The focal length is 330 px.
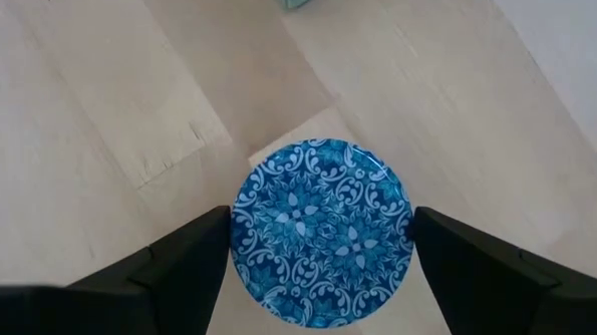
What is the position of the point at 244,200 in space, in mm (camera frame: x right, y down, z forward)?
(-17, 10, 103)

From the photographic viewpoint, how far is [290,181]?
0.103 m

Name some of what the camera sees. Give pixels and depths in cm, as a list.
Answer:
- blue patterned round tin (322, 228): 10.2 cm

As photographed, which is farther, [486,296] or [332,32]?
[332,32]

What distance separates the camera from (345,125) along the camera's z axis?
137mm

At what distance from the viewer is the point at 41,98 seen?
12.8 centimetres

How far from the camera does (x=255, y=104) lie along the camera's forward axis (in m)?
0.135

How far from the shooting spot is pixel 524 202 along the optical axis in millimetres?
142

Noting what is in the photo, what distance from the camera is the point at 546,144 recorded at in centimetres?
14.4

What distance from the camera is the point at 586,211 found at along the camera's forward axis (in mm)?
143

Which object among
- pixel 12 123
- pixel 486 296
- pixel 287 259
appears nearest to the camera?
pixel 486 296

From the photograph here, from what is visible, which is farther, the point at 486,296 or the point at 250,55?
the point at 250,55

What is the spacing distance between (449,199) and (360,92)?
5.9 centimetres

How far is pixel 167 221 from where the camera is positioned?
5.13 inches

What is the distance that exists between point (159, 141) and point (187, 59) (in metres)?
0.036

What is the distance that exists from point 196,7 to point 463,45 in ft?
0.382

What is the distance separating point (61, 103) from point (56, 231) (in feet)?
0.167

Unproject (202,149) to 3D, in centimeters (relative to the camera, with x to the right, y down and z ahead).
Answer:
(-3.9, -0.7, 13.2)
